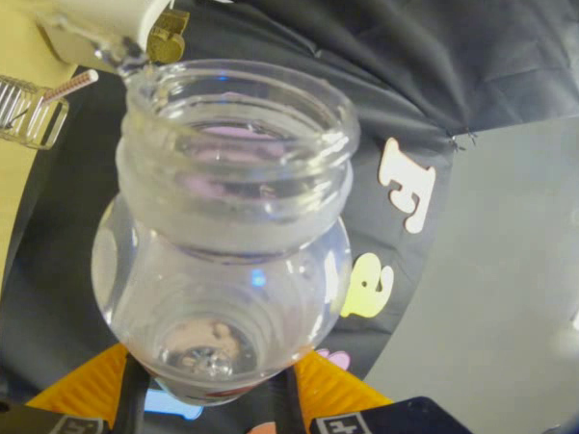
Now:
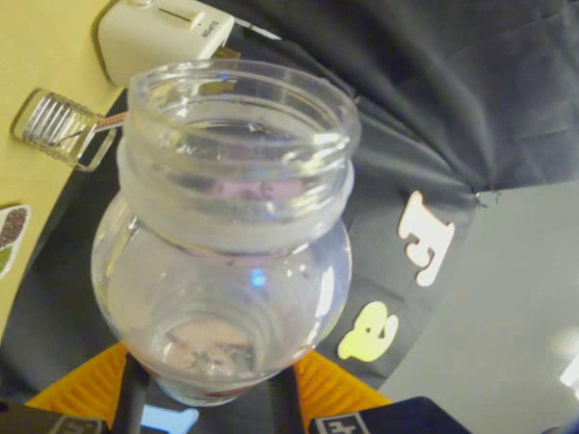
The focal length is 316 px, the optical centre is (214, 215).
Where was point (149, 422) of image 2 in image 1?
[161, 409]
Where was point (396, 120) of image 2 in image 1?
[361, 70]
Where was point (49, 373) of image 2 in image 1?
[48, 369]
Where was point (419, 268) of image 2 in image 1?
[406, 214]
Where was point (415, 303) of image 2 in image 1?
[407, 251]
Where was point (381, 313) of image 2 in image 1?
[375, 264]
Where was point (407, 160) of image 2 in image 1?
[377, 107]
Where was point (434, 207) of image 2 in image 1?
[412, 152]
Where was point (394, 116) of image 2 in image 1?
[359, 66]
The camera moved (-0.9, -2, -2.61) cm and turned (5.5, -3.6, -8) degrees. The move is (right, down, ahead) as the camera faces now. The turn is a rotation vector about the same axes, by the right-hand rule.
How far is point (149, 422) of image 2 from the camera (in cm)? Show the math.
In image 1: (161, 409)
Lens distortion: too large to triangulate
Estimated depth ≈ 70.8 cm
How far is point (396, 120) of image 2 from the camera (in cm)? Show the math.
In image 1: (361, 70)
Lens distortion: too large to triangulate
Estimated depth ≈ 91.9 cm
